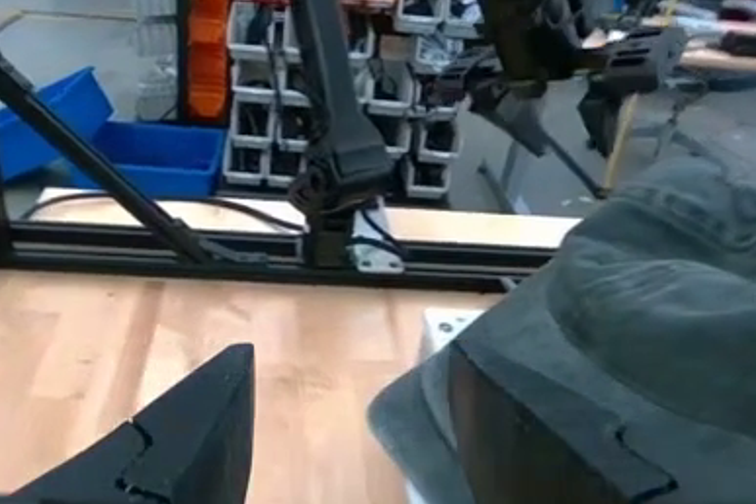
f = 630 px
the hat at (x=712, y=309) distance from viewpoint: 9.8 inches
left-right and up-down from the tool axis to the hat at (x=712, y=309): 6.2 inches to the right, 2.0 inches down
